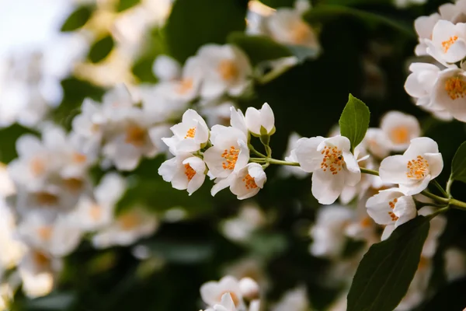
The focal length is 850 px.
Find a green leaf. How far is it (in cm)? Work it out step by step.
Location: (259, 47)
Endpoints: (227, 38), (291, 55)
Size in the image = sqrt((291 - 227)^2 + (55 - 38)^2) = 66 px
Actual size ≈ 4.3 cm
Distance from the camera = focal length * actual size / size in the image = 850 * 4.3 / 66 = 55.4 cm
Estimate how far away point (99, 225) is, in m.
0.73
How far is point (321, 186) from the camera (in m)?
0.39
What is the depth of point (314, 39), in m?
0.58
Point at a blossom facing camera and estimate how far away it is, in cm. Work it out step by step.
Location: (328, 165)
Endpoints: (313, 137), (341, 192)
Size in the image = sqrt((341 - 313)^2 + (192 - 137)^2) = 62 px
Actual size ≈ 2.8 cm
Distance from the camera = focal length * actual size / size in the image = 850 * 2.8 / 62 = 38.4 cm
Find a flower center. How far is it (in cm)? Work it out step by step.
Location: (332, 159)
Endpoints: (329, 147), (335, 174)
Size in the image = sqrt((335 - 329)^2 + (174 - 147)^2) = 28 px
Actual size ≈ 1.2 cm
Distance from the camera = focal length * actual size / size in the image = 850 * 1.2 / 28 = 36.4 cm
